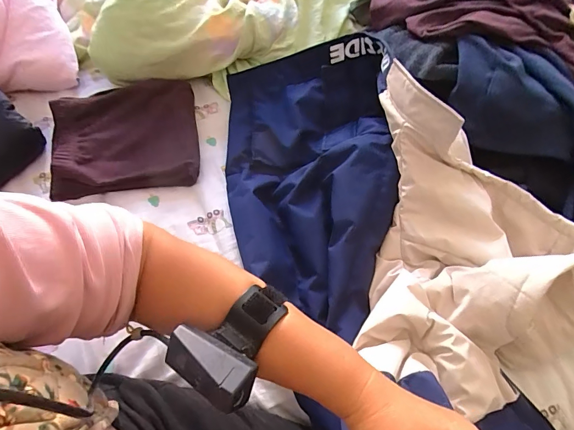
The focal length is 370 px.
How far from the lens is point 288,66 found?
70.6cm

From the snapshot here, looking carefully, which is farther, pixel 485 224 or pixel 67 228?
pixel 485 224

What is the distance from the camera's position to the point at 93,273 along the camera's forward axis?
0.255 m

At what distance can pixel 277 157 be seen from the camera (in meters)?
0.647

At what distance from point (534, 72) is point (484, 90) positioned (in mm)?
78

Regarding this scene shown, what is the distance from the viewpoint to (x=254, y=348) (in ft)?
0.930

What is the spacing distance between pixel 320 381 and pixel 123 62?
2.264ft

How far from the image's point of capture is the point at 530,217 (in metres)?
0.532

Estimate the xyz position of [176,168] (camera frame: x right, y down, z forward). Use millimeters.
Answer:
(-186, -79, 623)

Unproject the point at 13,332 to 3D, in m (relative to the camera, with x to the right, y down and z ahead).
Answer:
(-0.164, 0.071, 0.223)

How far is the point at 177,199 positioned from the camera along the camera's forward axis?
63.7 centimetres

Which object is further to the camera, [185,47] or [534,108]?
[185,47]

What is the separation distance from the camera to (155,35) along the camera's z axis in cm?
69.0

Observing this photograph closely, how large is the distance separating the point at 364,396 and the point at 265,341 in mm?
81

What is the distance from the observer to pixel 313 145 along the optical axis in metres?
0.642

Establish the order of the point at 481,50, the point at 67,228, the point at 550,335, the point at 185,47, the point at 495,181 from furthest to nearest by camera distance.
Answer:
1. the point at 185,47
2. the point at 481,50
3. the point at 495,181
4. the point at 550,335
5. the point at 67,228

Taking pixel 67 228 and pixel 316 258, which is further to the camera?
pixel 316 258

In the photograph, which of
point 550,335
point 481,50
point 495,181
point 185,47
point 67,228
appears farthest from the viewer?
point 185,47

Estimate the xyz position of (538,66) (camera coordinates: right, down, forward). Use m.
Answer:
(0.391, -0.232, 0.579)

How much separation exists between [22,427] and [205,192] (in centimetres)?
48.5

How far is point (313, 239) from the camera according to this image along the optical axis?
0.536 metres

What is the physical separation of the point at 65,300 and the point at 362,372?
0.683ft

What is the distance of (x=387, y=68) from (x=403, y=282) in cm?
31.5
